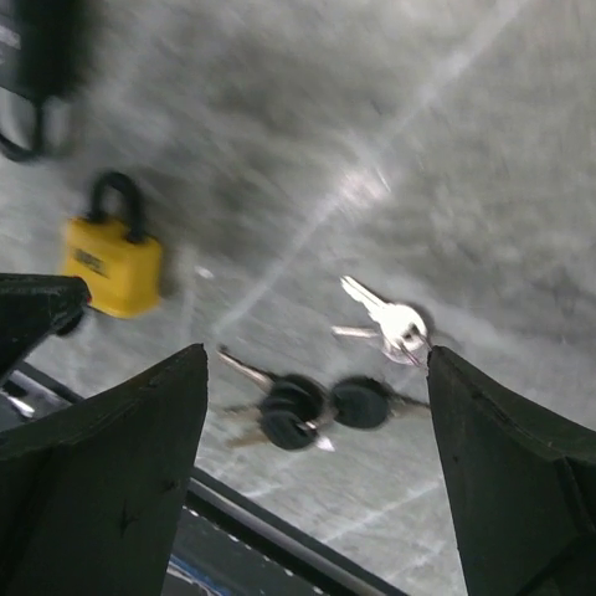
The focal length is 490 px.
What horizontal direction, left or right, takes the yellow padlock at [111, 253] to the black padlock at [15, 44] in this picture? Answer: left
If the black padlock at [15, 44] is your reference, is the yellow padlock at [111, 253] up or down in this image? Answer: down
